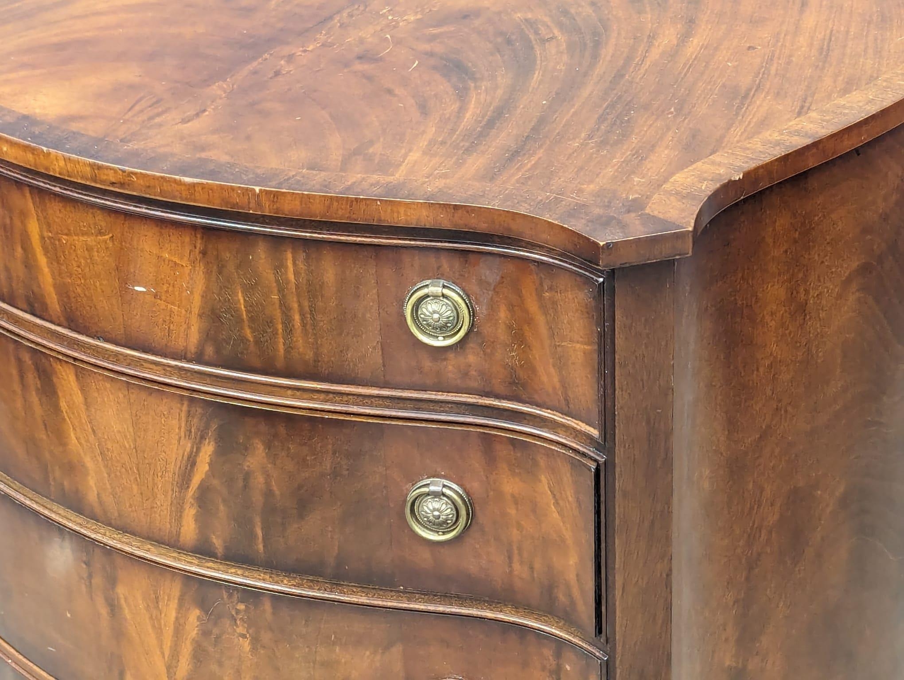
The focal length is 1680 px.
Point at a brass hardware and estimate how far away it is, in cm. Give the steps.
Position in the image: (438, 312)
Edge pixels: (409, 291), (466, 333)
Size in pixels = √((466 − 409)² + (333 − 291)²) = 71 px
Actual size ≈ 4.4 cm
Distance = focal length × actual size ÷ size in pixels = 1680 × 4.4 ÷ 71 = 104.1 cm
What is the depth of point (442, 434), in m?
1.092
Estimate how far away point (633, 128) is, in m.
1.066
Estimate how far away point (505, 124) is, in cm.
107.9
